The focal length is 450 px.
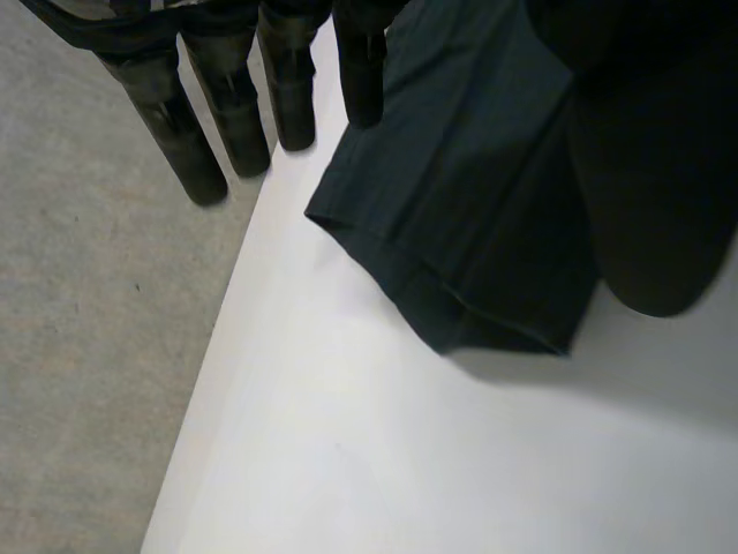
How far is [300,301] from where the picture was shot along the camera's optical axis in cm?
34.3

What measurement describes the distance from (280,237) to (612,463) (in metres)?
0.36

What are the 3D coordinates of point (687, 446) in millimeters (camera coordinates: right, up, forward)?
(77, -40, 109)

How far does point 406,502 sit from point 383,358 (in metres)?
0.07

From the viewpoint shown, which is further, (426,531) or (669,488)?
(426,531)

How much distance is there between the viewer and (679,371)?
11.5 cm

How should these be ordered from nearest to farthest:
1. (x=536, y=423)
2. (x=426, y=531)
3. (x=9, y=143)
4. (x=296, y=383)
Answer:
1. (x=536, y=423)
2. (x=426, y=531)
3. (x=296, y=383)
4. (x=9, y=143)

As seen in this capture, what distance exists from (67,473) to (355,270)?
0.47 m

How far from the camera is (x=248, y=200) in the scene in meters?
0.59

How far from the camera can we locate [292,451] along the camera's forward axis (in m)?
0.28

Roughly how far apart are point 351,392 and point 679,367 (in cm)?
15.9

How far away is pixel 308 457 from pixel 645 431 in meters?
0.19

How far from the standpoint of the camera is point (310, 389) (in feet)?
0.92

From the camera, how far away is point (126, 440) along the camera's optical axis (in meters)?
0.54

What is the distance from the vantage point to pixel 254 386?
0.37 meters

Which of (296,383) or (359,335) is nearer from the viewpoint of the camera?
(359,335)

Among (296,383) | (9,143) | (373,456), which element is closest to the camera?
(373,456)

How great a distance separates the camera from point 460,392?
0.579ft

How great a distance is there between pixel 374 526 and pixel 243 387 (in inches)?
9.09

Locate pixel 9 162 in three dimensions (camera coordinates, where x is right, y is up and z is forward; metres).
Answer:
(-0.376, 0.124, 0.469)

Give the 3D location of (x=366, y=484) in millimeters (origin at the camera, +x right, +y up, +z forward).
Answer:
(-2, -93, 206)

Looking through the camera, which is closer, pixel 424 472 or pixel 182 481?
pixel 424 472

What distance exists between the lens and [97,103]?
503 mm
